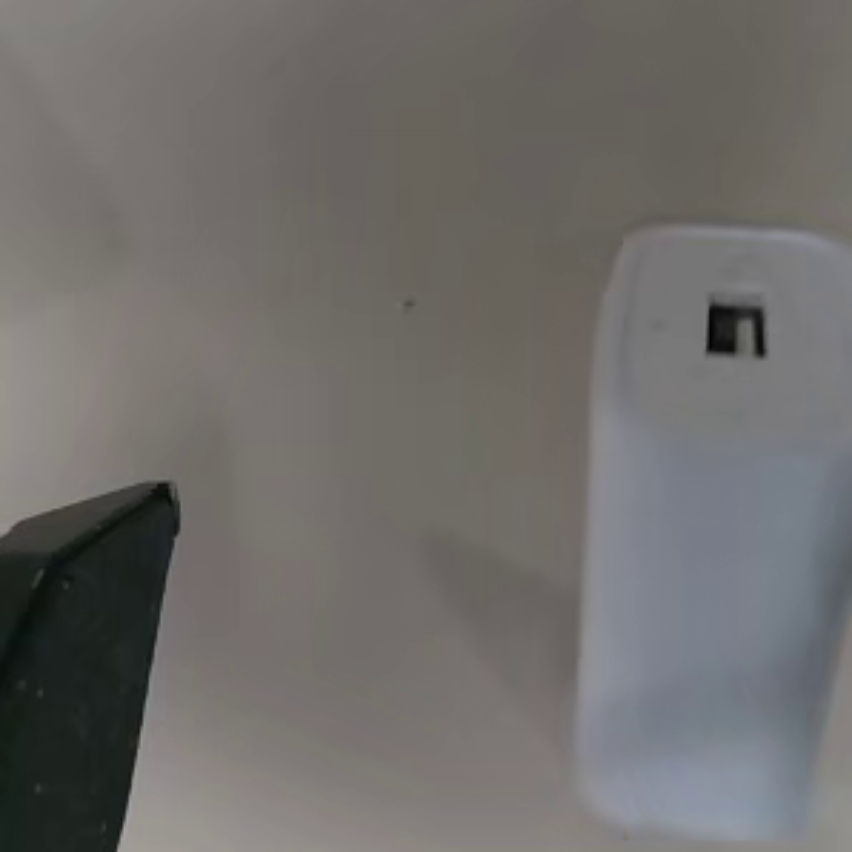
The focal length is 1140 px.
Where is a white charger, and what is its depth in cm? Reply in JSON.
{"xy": [727, 530], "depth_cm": 9.5}
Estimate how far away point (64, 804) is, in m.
0.076
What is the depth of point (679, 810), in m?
0.113
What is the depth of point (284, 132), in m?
0.111
